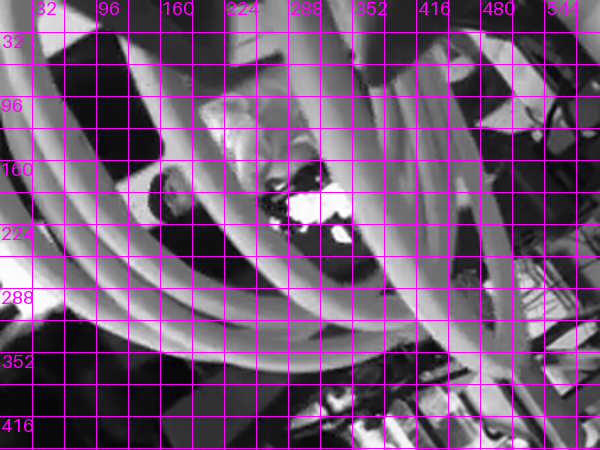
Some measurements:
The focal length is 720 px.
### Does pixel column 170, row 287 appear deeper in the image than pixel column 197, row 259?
no

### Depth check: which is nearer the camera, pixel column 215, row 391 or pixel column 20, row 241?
pixel column 20, row 241

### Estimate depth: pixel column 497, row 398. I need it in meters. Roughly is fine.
2.21

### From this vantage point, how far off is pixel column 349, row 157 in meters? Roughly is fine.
0.09

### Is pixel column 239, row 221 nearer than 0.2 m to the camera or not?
yes

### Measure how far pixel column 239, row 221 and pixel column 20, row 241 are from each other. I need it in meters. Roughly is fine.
0.05

